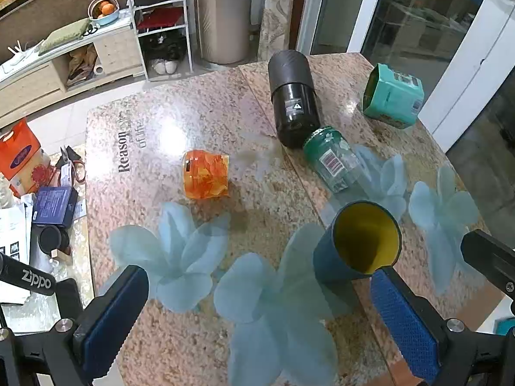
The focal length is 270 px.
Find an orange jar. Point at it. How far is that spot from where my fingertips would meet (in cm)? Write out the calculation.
Where the fingertips would meet: at (263, 262), depth ≈ 13.1 cm
Orange jar: at (206, 174), depth ≈ 31.5 cm
Ahead = object depth - fingertip depth = 31.5 - 13.1 = 18.4 cm
Right of the fingertips ≈ -6.8 cm
Down from the fingertips ≈ -5.7 cm
Straight-line distance = √(ahead² + right² + down²) = √(18.4² + (-6.8)² + (-5.7)²) = 20.4 cm
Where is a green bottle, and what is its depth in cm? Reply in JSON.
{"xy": [332, 160], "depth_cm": 34.6}
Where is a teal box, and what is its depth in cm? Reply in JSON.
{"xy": [393, 97], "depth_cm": 39.6}
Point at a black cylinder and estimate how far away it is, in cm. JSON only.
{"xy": [293, 99], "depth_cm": 37.5}
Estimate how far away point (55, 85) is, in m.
1.270
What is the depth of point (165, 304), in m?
0.294
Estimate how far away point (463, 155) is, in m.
1.256
